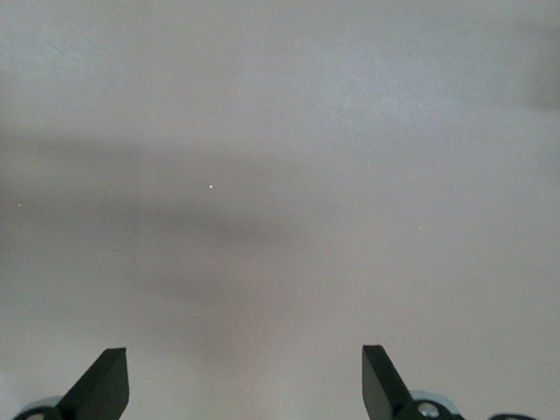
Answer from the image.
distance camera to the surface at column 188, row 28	544 mm
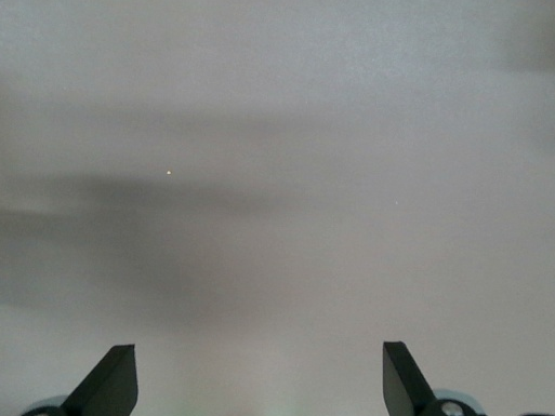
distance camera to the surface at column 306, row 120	541 mm
